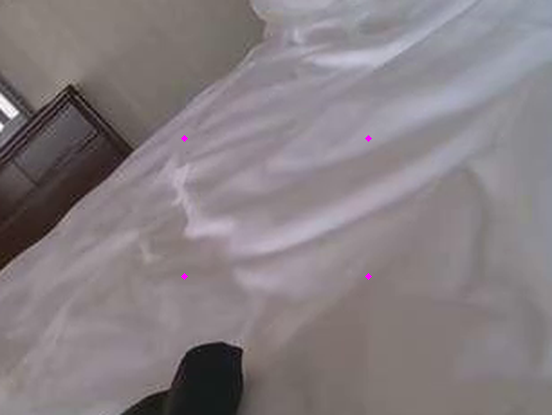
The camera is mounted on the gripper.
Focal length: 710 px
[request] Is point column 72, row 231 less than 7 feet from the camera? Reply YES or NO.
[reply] YES.
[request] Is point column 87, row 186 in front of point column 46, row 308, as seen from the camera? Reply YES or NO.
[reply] NO.
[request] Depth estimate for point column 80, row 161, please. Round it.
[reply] 10 feet.
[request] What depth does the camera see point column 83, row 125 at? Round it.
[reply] 10 feet.
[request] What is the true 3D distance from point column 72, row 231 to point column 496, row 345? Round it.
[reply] 3 feet.
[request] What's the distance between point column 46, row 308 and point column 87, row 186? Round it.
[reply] 7 feet.
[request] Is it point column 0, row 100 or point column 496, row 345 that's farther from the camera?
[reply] Point column 0, row 100.
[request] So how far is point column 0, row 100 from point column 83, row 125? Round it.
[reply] 2 feet.
